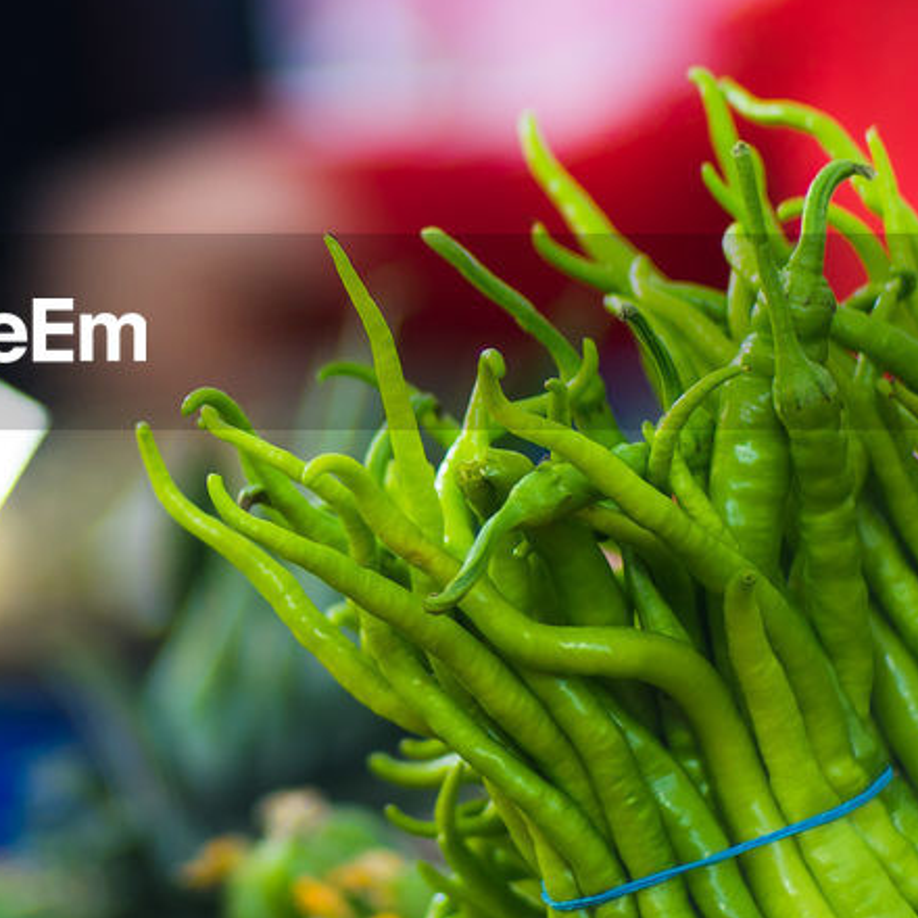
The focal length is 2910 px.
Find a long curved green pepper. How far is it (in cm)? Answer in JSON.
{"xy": [812, 430], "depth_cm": 61.3}
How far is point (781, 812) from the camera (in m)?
0.621
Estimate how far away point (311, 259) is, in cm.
79.5
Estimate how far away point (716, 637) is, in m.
0.626
